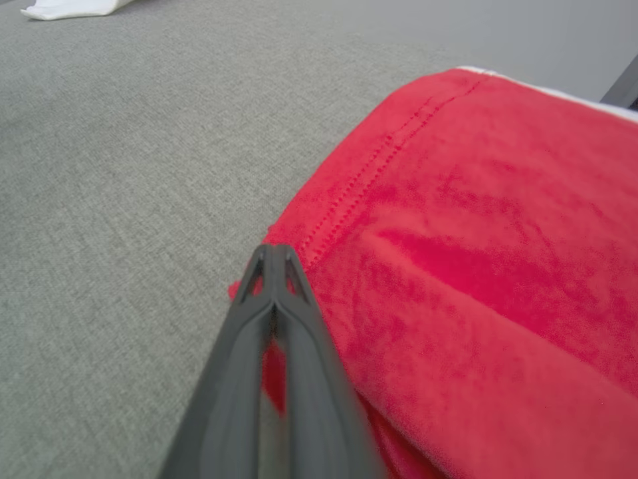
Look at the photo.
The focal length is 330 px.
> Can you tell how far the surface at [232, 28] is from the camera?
about 0.248m
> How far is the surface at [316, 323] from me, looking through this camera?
about 0.073m
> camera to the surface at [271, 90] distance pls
about 0.197m
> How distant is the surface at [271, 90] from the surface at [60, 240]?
about 0.142m
